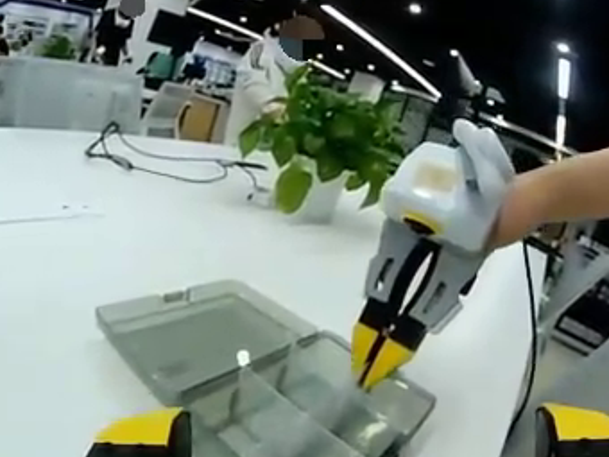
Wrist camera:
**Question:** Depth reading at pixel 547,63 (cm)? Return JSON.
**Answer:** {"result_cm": 361.8}

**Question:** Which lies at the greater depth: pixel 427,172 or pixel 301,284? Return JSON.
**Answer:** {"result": "pixel 301,284"}

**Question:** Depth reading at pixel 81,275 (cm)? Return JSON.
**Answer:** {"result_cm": 34.9}

